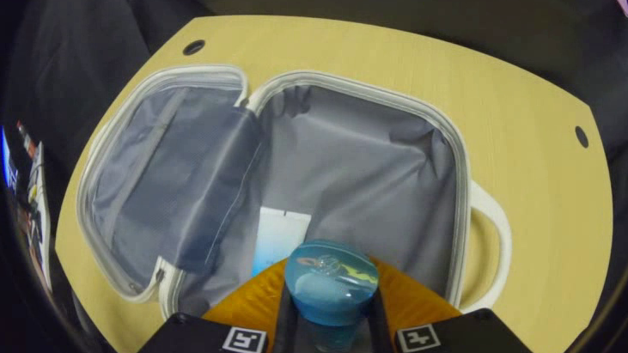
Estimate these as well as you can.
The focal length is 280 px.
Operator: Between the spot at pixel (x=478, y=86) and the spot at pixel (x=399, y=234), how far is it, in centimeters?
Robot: It's about 28.9cm.
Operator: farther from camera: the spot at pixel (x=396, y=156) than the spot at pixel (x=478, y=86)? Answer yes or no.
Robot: No.
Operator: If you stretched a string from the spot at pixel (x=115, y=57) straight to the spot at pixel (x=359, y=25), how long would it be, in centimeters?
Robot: Roughly 52.0cm.
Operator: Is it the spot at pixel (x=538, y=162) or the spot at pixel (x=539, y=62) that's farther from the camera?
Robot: That's the spot at pixel (x=539, y=62).
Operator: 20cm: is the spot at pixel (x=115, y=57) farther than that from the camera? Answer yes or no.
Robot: Yes.
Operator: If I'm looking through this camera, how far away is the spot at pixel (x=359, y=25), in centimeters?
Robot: Approximately 42.3cm.
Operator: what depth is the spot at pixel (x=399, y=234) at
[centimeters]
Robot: Approximately 25.6cm.
